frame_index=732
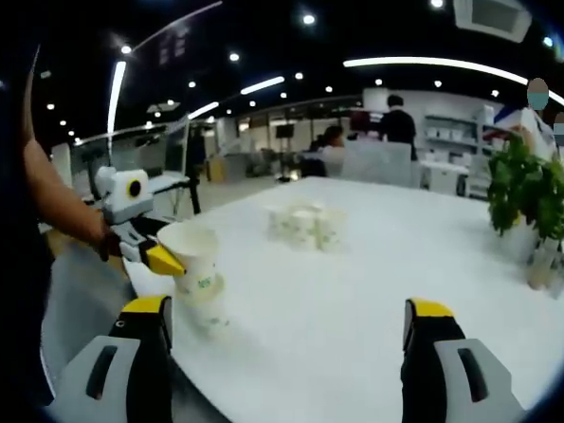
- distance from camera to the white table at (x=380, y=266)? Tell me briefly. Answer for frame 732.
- Roughly 37.3 cm from the viewpoint.
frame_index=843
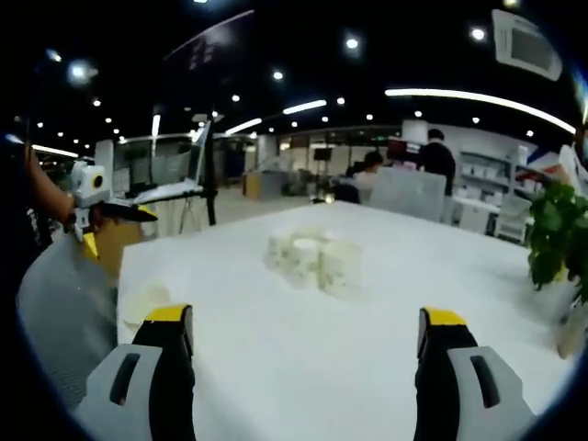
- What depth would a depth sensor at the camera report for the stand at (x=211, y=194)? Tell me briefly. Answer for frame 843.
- About 77.7 cm.
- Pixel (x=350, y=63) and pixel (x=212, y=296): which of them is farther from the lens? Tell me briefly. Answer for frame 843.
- Pixel (x=350, y=63), by depth.
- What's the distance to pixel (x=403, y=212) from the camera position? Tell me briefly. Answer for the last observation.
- Depth: 98.7 cm.
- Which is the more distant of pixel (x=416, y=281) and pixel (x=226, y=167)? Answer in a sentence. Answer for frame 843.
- The farther one is pixel (x=226, y=167).
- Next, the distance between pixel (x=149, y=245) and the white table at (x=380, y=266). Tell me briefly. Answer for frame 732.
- 40.8 cm or so.
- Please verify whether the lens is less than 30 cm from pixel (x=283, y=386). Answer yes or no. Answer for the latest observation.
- Yes.
